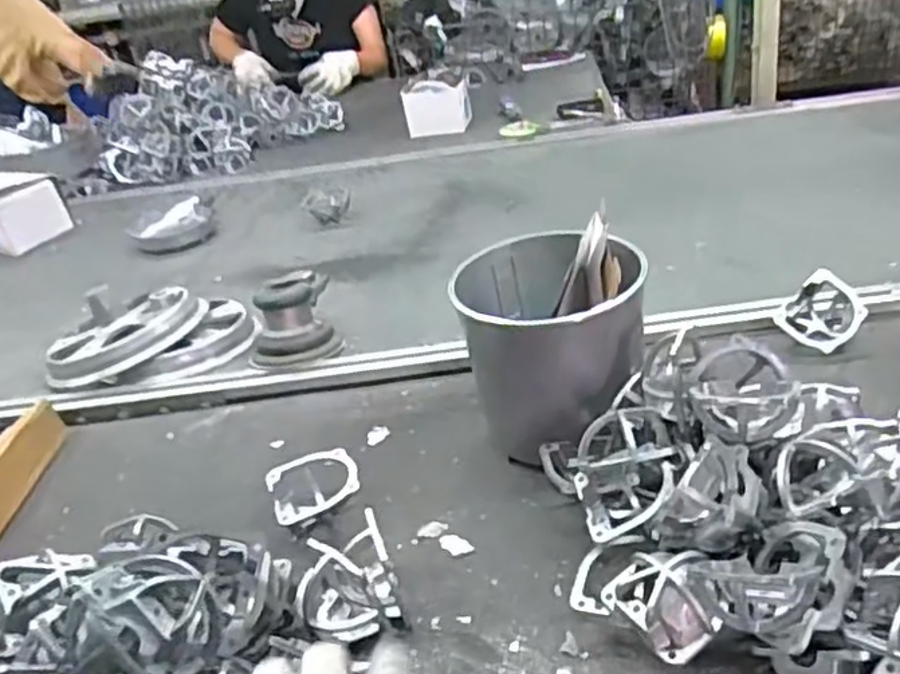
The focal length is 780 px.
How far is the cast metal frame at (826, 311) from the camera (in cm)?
88.5
